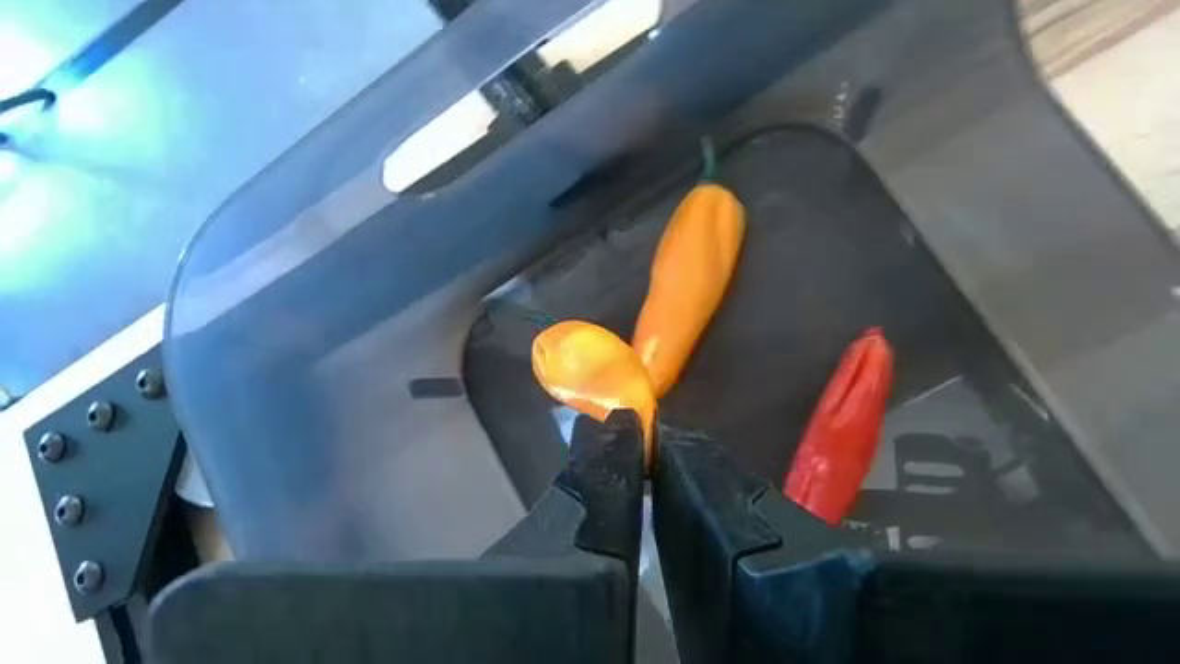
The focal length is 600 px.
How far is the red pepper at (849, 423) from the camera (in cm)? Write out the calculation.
Real span ≈ 1.4 cm
Edges: (815, 408), (878, 436)
Span in the image = sqrt((878 - 815)^2 + (436 - 408)^2) = 69 px
Depth = focal length * real span / span in the image = 600 * 1.4 / 69 = 12.2 cm
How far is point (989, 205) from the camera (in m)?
0.14
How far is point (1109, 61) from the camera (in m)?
0.14
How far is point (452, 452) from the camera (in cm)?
16.6
